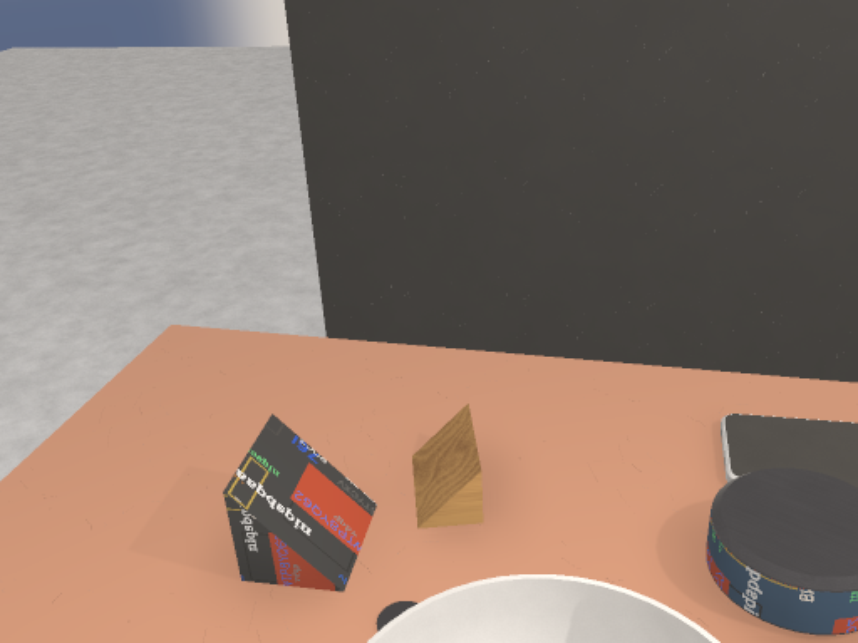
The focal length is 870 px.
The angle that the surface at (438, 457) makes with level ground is 45°.
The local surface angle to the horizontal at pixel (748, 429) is 0°.
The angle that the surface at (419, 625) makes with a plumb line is 1°.
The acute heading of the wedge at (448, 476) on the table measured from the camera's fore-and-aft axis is 2°.
